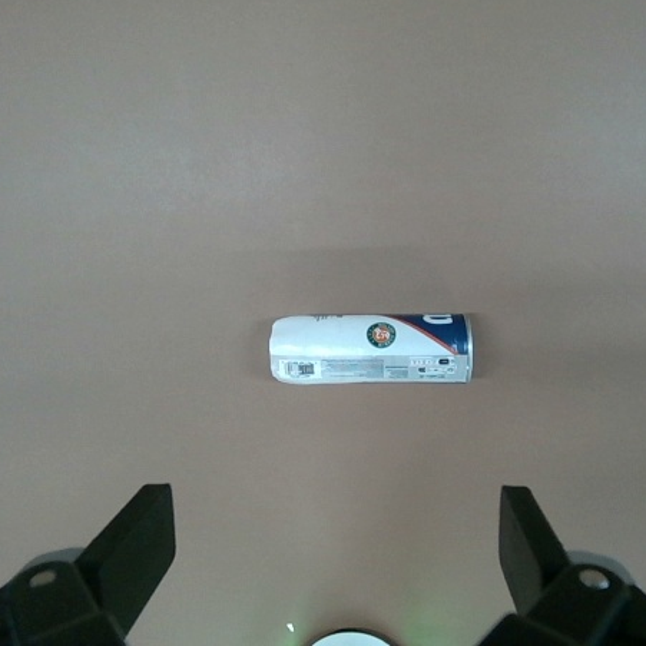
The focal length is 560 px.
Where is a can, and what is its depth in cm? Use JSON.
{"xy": [320, 348], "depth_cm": 57.2}
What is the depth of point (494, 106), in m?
0.601
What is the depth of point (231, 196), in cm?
62.1
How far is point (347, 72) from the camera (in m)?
0.597
